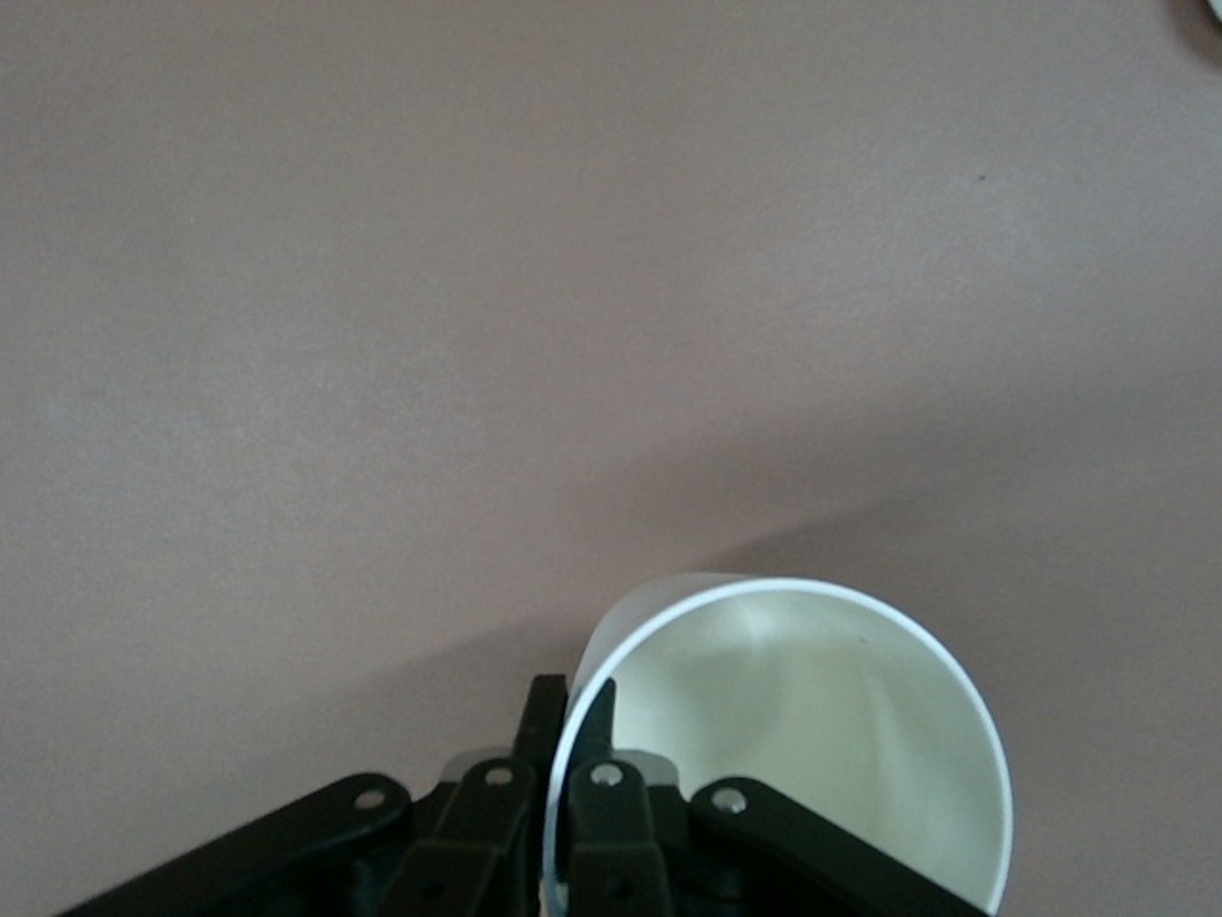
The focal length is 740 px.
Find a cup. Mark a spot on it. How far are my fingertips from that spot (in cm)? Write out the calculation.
Where the fingertips would meet: at (570, 746), depth ~ 16.4 cm
Cup: at (799, 686), depth ~ 19.3 cm
Ahead = object depth - fingertip depth = 19.3 - 16.4 = 2.9 cm
Right of the fingertips ~ 5.8 cm
Down from the fingertips ~ -0.5 cm
Distance = sqrt(ahead**2 + right**2 + down**2) = sqrt(2.9**2 + 5.8**2 + (-0.5)**2) = 6.5 cm
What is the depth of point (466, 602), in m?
0.262
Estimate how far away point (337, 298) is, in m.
0.258
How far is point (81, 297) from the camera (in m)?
0.252
